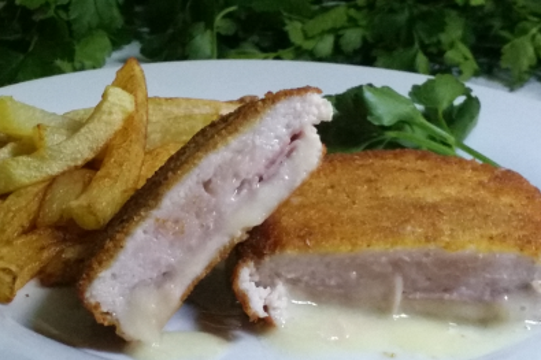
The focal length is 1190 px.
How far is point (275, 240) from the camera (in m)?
0.36
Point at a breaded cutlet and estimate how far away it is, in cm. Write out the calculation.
Location: (202, 208)
Edges: (95, 315), (319, 91)
Apparent span = √((319 − 95)² + (315 − 91)²) = 317 px
Real span ≈ 9.3 cm
Depth = focal length × real span ÷ apparent span = 1190 × 9.3 ÷ 317 = 34.9 cm
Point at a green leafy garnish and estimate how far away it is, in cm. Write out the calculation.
Location: (404, 118)
Edges: (319, 125), (477, 115)
Apparent span = √((477 − 319)² + (125 − 115)²) = 158 px
Real span ≈ 5.7 cm
Depth = focal length × real span ÷ apparent span = 1190 × 5.7 ÷ 158 = 42.9 cm
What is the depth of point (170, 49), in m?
0.54
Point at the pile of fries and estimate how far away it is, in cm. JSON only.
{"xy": [65, 177], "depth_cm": 37.2}
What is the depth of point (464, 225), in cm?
35.7
